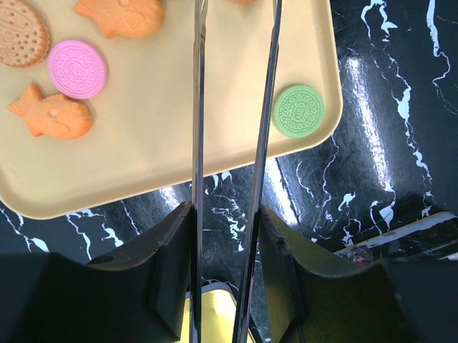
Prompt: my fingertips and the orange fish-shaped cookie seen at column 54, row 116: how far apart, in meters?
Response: About 0.166 meters from the orange fish-shaped cookie seen at column 54, row 116.

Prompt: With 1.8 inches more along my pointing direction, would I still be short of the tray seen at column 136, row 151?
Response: Yes

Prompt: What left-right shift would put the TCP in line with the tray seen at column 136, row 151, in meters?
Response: Just about 0.082 meters to the left.

